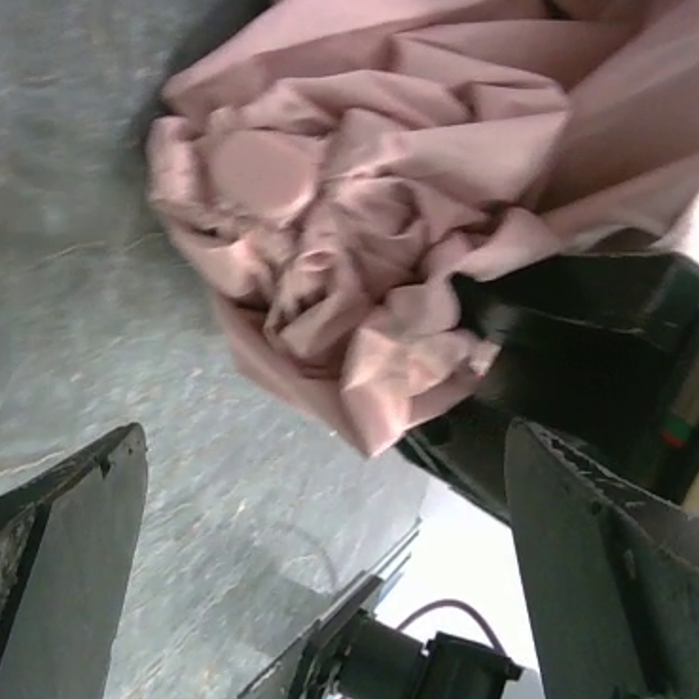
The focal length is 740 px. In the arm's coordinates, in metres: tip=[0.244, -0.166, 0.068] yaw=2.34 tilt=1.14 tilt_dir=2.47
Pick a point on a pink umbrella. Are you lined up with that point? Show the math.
Pink umbrella: pixel (360, 224)
Spot straight below the gripper: (78, 351)
Offset right in the image ≈ 0.033 m
Offset up in the image ≈ 0.030 m
Image right, in the arm's axes = (cos(yaw), sin(yaw)) = (cos(2.34), sin(2.34)) = (-0.696, 0.718)
Image up, in the arm's axes = (-sin(yaw), cos(yaw)) = (-0.718, -0.696)
Move = offset right * image right + offset up * image up = 0.033 * (-0.696, 0.718) + 0.030 * (-0.718, -0.696) = (-0.045, 0.003) m
Goal = tip + move = (0.244, -0.166) + (-0.045, 0.003) = (0.199, -0.163) m
Length of the move = sqrt((-0.045)^2 + 0.003^2) = 0.045 m
Lined up (within 0.02 m)? 0.045 >= 0.02, so no
